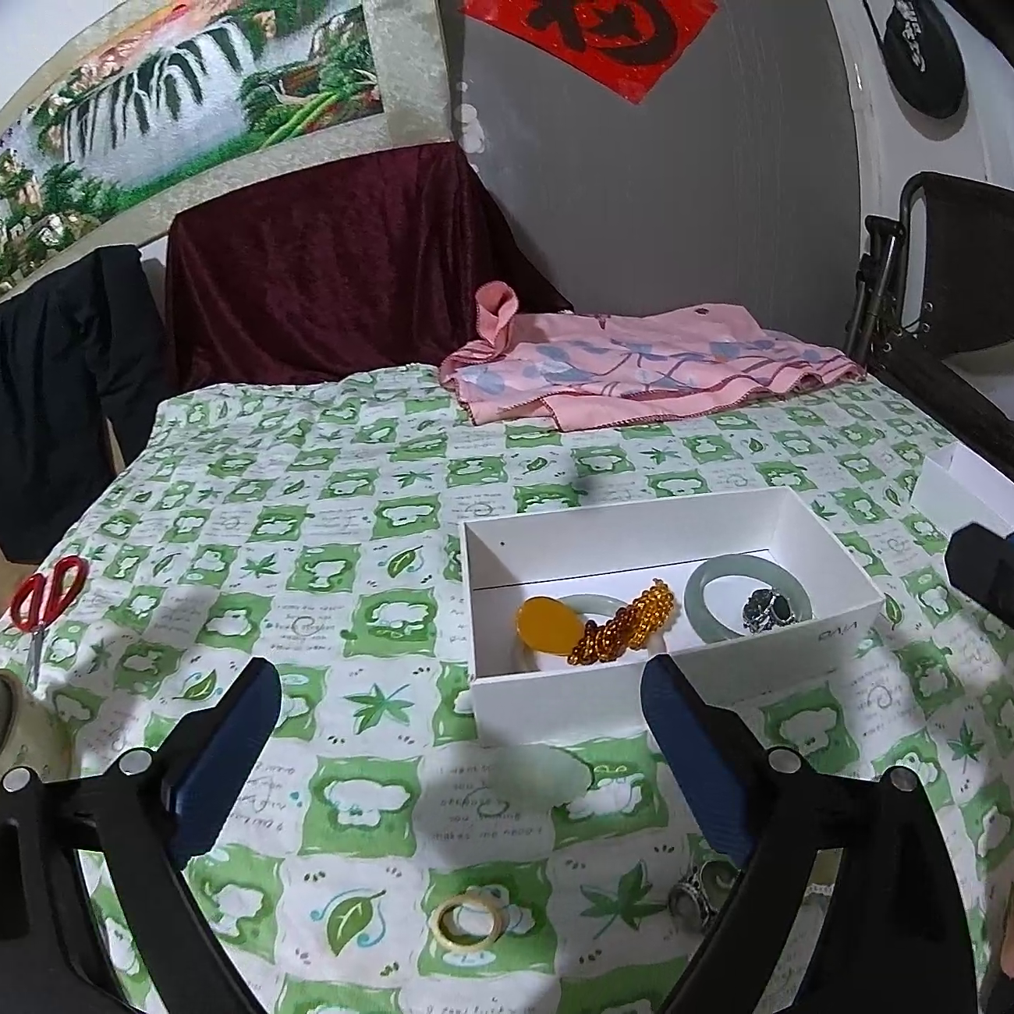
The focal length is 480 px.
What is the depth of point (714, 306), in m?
0.668
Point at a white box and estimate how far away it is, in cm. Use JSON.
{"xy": [605, 551], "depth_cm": 24.0}
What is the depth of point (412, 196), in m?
0.458
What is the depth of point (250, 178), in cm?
55.9
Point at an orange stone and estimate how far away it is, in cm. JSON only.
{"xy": [548, 628], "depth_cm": 20.5}
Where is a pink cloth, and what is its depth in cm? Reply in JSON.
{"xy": [622, 367], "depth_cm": 46.1}
